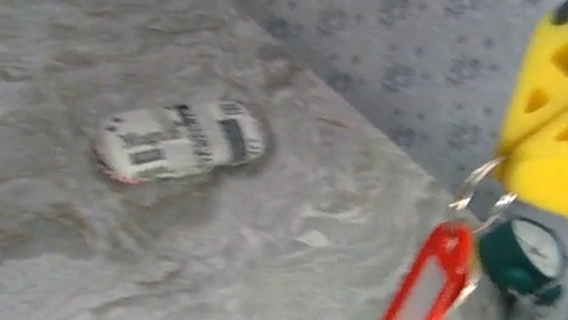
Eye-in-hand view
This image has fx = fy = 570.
Prompt: Which word wrongly describes where the white printed packet at x=180, y=140 is relative to the small teal clock at x=522, y=259, right or left?
Response: right

Prompt: If someone pokes the right side of the white printed packet at x=180, y=140 from the camera's perspective, does it slide farther or closer with respect to the small teal clock at x=522, y=259?
Response: farther

